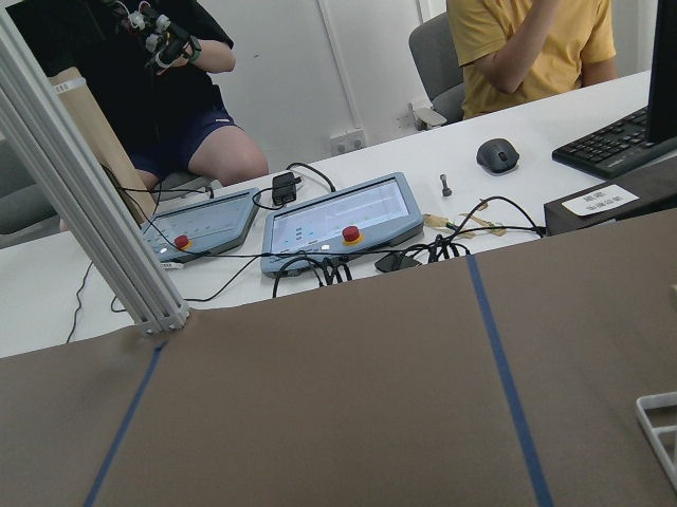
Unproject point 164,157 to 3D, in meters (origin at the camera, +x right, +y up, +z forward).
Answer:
(-0.565, 0.303, 1.576)

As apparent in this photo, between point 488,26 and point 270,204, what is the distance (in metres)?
0.76

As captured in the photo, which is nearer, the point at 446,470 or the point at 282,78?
the point at 446,470

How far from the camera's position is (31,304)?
1.10m

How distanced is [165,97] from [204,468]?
4.261 feet

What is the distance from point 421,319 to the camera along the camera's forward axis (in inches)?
20.60

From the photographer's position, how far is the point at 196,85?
1.54 m

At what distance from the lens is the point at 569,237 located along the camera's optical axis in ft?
1.83

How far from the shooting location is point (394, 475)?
0.39 meters

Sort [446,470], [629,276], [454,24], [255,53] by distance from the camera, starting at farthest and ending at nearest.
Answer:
[255,53], [454,24], [629,276], [446,470]

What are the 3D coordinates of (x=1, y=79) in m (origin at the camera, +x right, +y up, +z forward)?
(-0.326, 0.166, 0.468)

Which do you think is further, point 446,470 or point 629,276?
point 629,276

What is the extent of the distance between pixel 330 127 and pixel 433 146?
1.47m

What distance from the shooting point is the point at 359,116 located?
8.145 feet

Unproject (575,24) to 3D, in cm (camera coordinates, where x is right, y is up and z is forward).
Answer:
(66.3, 63.8, 136.9)

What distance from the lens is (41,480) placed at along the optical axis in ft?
1.64

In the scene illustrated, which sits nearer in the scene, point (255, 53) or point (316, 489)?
point (316, 489)

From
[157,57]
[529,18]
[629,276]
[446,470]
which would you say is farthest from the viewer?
[529,18]

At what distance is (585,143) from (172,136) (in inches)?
46.96

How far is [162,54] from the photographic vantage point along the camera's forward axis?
1.12m

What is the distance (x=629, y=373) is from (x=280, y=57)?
225.1cm

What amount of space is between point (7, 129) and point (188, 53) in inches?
32.49

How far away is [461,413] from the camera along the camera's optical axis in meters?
0.41
